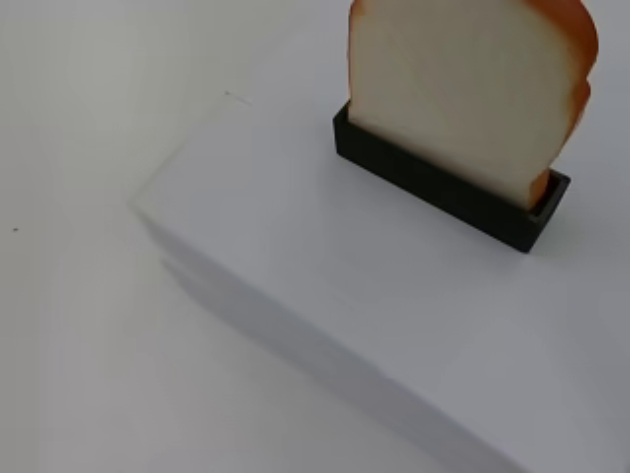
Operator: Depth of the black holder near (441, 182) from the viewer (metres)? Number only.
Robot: 0.307
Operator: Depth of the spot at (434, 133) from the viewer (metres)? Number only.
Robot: 0.287
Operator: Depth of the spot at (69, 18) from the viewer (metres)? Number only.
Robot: 0.572
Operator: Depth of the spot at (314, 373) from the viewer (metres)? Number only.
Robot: 0.375
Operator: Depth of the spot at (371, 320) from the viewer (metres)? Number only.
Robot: 0.301
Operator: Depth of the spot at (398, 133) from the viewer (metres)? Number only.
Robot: 0.302
